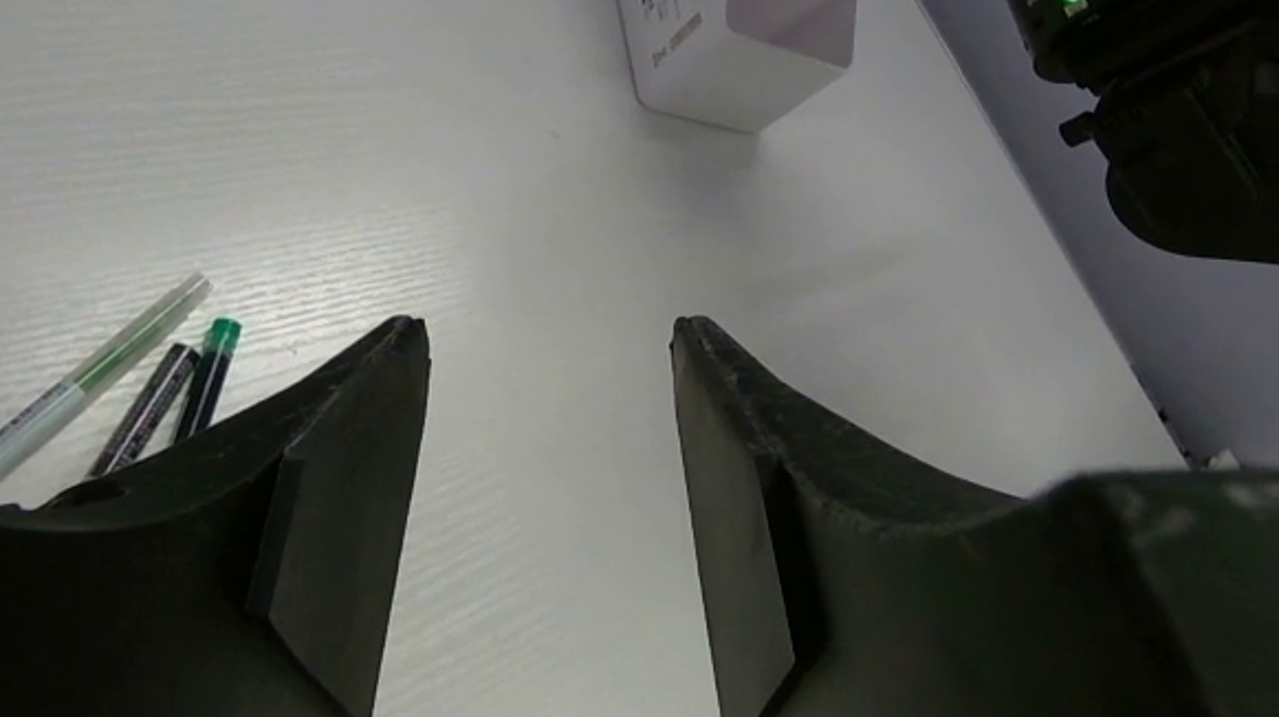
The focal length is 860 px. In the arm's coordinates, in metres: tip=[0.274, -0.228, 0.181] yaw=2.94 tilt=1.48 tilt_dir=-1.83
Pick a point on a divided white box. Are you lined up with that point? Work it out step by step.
Divided white box: at (738, 42)
Going straight down, the gripper lands at: (278, 538)
Offset right in the picture: about 0.155 m
Offset up in the picture: about 0.236 m
Picture right, in the arm's axes = (cos(yaw), sin(yaw)) = (cos(2.94), sin(2.94)) = (-0.980, 0.200)
Picture up, in the arm's axes = (-sin(yaw), cos(yaw)) = (-0.200, -0.980)
Move = offset right * picture right + offset up * picture up = 0.155 * (-0.980, 0.200) + 0.236 * (-0.200, -0.980) = (-0.199, -0.200) m
Goal = tip + move = (0.274, -0.228) + (-0.199, -0.200) = (0.075, -0.428) m
Length of the move = sqrt((-0.199)^2 + (-0.200)^2) = 0.282 m
Lined up (within 0.02 m)? 0.282 >= 0.02, so no
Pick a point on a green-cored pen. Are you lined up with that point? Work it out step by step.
Green-cored pen: at (69, 399)
Going straight down, the gripper lands at: (278, 538)
Offset right in the picture: about -0.071 m
Offset up in the picture: about 0.030 m
Picture right, in the arm's axes = (cos(yaw), sin(yaw)) = (cos(2.94), sin(2.94)) = (-0.980, 0.200)
Picture up, in the arm's axes = (-sin(yaw), cos(yaw)) = (-0.200, -0.980)
Move = offset right * picture right + offset up * picture up = -0.071 * (-0.980, 0.200) + 0.030 * (-0.200, -0.980) = (0.064, -0.044) m
Goal = tip + move = (0.274, -0.228) + (0.064, -0.044) = (0.338, -0.272) m
Length of the move = sqrt(0.064^2 + (-0.044)^2) = 0.078 m
Lined up (within 0.02 m)? 0.078 >= 0.02, so no
